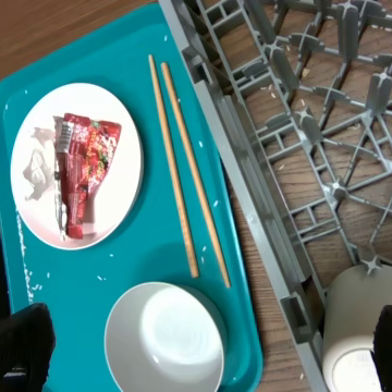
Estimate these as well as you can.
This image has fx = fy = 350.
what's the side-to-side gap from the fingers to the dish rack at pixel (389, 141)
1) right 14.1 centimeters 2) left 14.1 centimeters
1

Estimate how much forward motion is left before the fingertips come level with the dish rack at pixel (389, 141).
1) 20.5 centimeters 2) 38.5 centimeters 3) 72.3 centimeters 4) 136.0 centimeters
1

